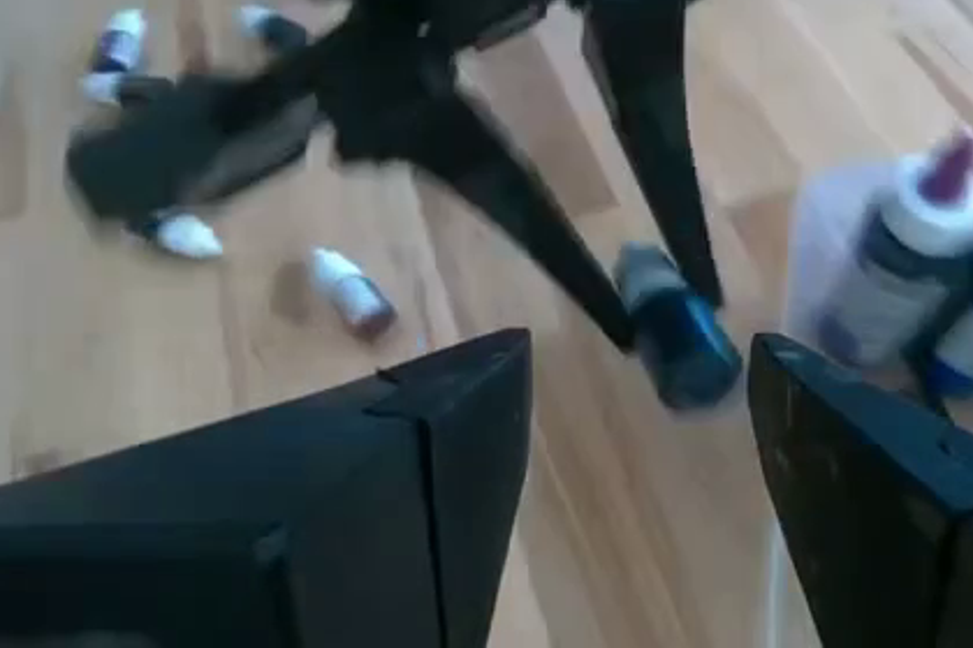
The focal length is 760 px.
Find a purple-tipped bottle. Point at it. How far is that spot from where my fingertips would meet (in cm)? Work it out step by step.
Where the fingertips would meet: at (651, 361), depth ≈ 10.9 cm
Purple-tipped bottle: at (923, 232), depth ≈ 22.3 cm
Ahead = object depth - fingertip depth = 22.3 - 10.9 = 11.4 cm
Right of the fingertips ≈ 9.2 cm
Down from the fingertips ≈ -1.9 cm
Straight-line distance = √(ahead² + right² + down²) = √(11.4² + 9.2² + (-1.9)²) = 14.8 cm
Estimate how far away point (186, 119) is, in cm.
15.0
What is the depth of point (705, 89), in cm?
38.4
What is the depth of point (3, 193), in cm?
36.2
